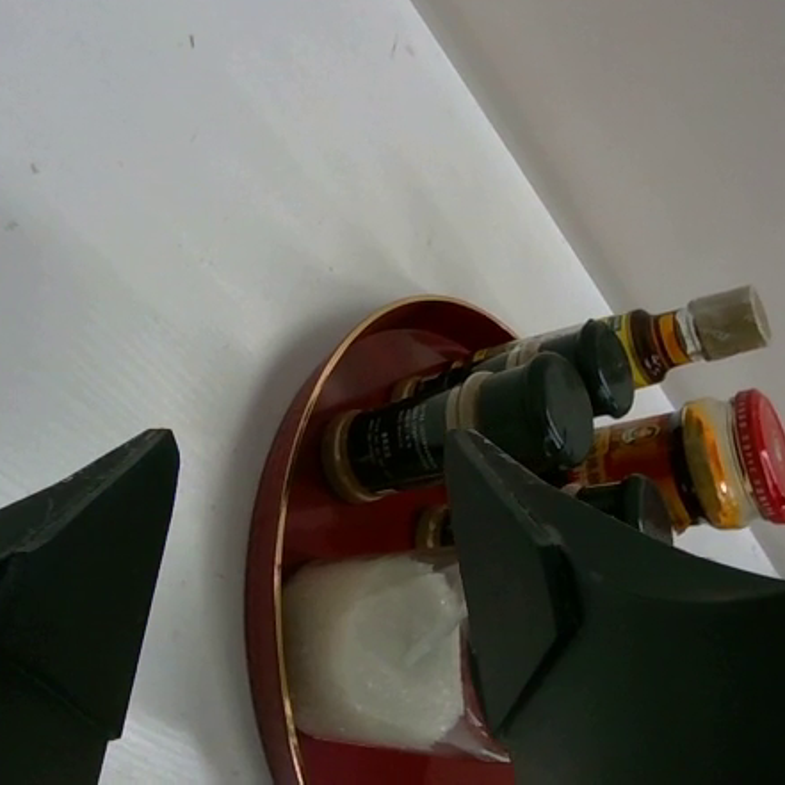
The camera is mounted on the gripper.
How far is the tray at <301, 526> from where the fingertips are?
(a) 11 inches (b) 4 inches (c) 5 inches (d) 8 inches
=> c
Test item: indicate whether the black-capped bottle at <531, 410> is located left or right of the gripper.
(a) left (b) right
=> b
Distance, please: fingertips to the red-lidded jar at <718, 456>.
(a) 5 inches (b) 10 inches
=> b
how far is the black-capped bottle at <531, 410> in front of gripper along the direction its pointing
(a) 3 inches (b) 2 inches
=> b
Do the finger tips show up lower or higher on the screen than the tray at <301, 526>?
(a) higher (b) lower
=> a
